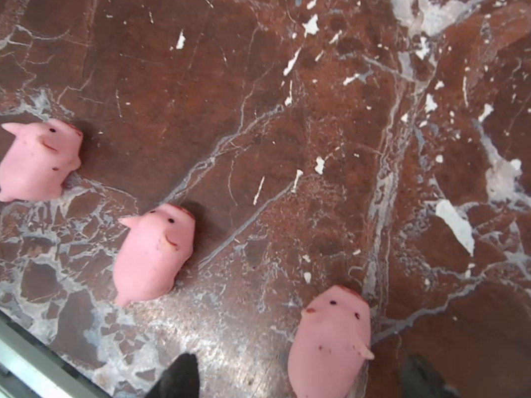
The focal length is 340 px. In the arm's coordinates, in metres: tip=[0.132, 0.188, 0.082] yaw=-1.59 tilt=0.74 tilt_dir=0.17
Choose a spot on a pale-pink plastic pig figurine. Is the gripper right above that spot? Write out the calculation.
Pale-pink plastic pig figurine: pixel (329, 352)
Spot straight below the gripper: (313, 337)
Error right in the picture ≈ 0.007 m
Error up in the picture ≈ -0.006 m
Picture right, in the arm's axes = (cos(yaw), sin(yaw)) = (cos(-1.59), sin(-1.59)) = (-0.019, -1.000)
Picture up, in the arm's axes = (-sin(yaw), cos(yaw)) = (1.000, -0.019)
Move = error right · picture right + error up · picture up = 0.007 · (-0.019, -1.000) + (-0.006) · (1.000, -0.019) = (-0.006, -0.007) m
New position = tip + move = (0.132, 0.188) + (-0.006, -0.007) = (0.126, 0.181) m
Length of the move = √((-0.006)² + (-0.007)²) = 0.009 m
Lined up (within 0.02 m)? 0.009 < 0.02, so yes
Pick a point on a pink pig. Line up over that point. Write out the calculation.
Pink pig: pixel (157, 245)
Spot straight below the gripper: (313, 337)
Error right in the picture ≈ -0.074 m
Error up in the picture ≈ 0.037 m
Picture right, in the arm's axes = (cos(yaw), sin(yaw)) = (cos(-1.59), sin(-1.59)) = (-0.019, -1.000)
Picture up, in the arm's axes = (-sin(yaw), cos(yaw)) = (1.000, -0.019)
Move = error right · picture right + error up · picture up = -0.074 · (-0.019, -1.000) + 0.037 · (1.000, -0.019) = (0.038, 0.073) m
New position = tip + move = (0.132, 0.188) + (0.038, 0.073) = (0.170, 0.261) m
Length of the move = √(0.038² + 0.073²) = 0.082 m
Lined up before moving (within 0.02 m)? 0.082 ≥ 0.02, so no
